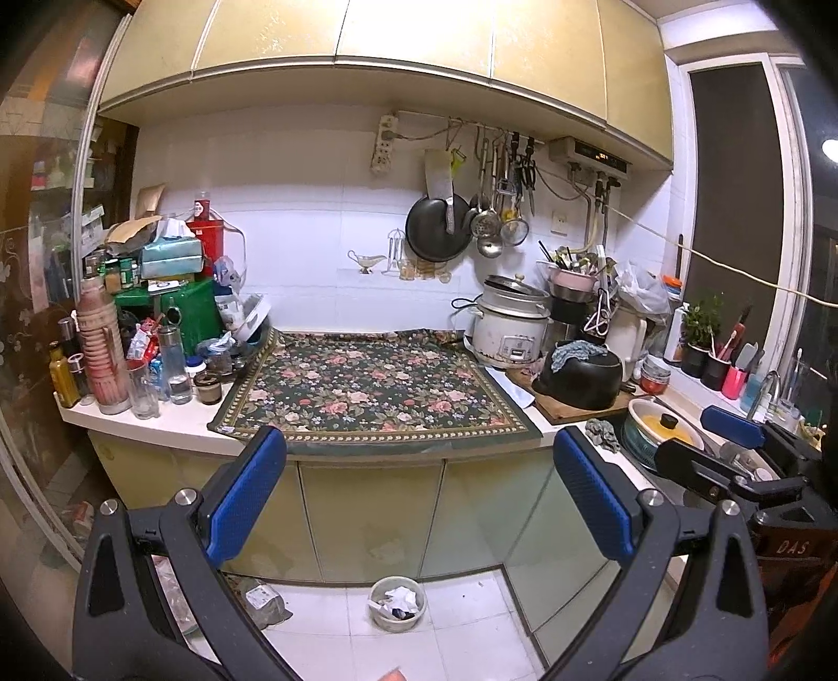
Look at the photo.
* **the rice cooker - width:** 9.4 in.
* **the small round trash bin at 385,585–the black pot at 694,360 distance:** 51.4 in.
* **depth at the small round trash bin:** 32.1 in.
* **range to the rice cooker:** 37.3 in.
